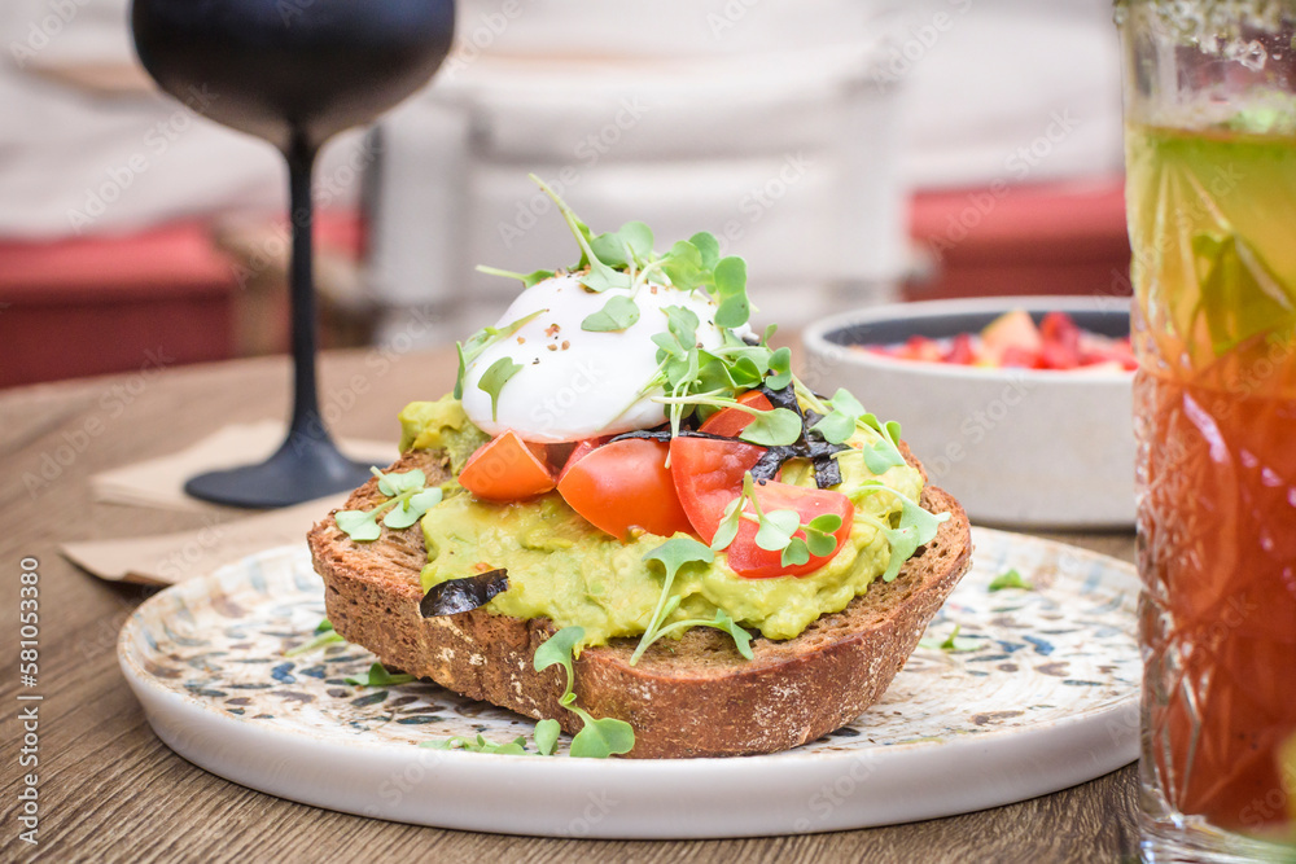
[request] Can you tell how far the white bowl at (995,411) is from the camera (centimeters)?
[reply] Somewhere near 55 centimeters.
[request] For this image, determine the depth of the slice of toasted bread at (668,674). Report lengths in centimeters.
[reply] The slice of toasted bread at (668,674) sits about 39 centimeters away.
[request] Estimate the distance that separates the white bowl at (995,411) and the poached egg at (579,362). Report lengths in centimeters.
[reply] Approximately 17 centimeters.
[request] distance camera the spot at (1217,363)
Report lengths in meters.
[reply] 0.33 meters from the camera.
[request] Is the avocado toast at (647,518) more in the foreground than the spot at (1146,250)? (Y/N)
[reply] N
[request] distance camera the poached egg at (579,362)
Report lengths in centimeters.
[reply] I'd say 42 centimeters.
